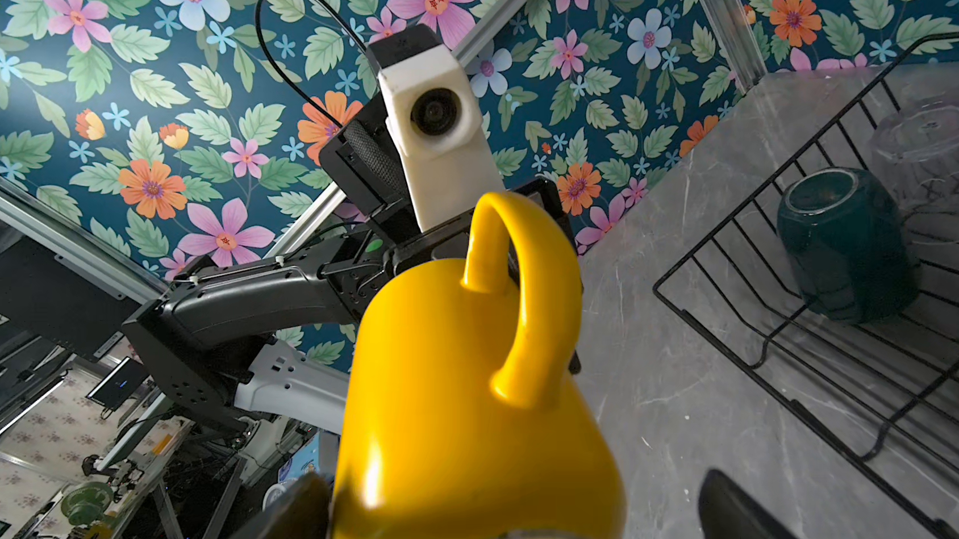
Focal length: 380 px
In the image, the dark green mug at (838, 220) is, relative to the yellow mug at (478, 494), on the right.
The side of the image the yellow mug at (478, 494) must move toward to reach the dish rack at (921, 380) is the right.
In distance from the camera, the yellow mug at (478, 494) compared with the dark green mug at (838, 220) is closer.
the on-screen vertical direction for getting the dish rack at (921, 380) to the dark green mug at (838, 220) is up
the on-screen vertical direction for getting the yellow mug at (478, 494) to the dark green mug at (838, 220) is up
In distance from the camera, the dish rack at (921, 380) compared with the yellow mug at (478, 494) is farther.
